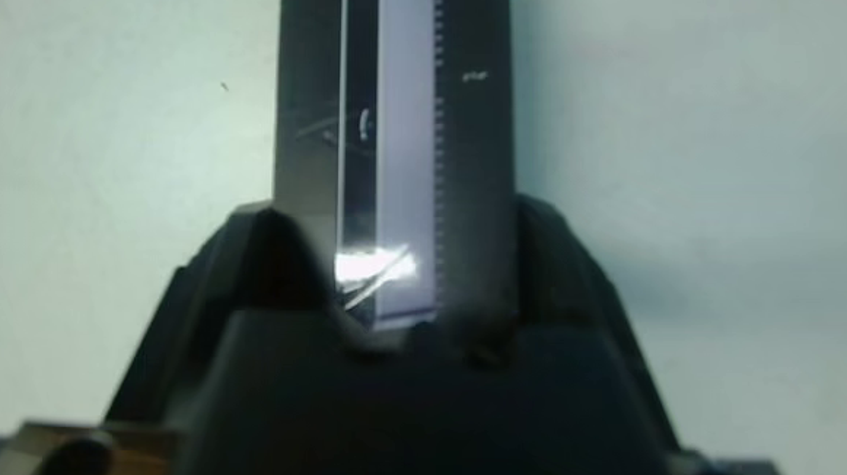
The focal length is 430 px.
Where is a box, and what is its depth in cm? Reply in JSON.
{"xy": [394, 123], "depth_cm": 9.7}
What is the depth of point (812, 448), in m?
0.128
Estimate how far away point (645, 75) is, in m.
0.131
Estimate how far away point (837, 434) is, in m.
0.127
